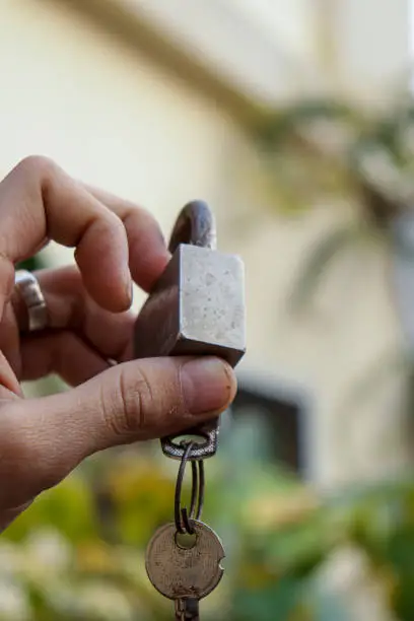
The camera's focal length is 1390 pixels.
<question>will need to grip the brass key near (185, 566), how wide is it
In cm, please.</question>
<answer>2.0cm</answer>
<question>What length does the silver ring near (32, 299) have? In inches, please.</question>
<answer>0.8in</answer>
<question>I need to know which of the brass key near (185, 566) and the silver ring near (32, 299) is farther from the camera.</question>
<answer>the silver ring</answer>
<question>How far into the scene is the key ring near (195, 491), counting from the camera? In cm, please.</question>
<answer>39.7cm</answer>
